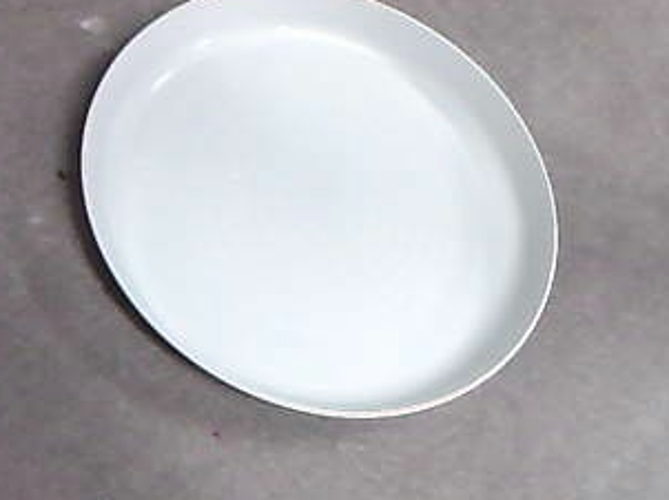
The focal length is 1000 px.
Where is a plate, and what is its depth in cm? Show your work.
Position in the image: (317, 191)
Endpoints: (98, 90), (542, 311)
Size in pixels = √((542 - 98)² + (311 - 90)²) = 496 px
Actual size ≈ 18.8 cm
Depth = focal length · actual size / size in pixels = 1000 · 18.8 / 496 = 37.9 cm
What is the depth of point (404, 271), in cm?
39.7
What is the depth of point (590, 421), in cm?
40.4
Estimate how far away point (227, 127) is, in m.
0.393
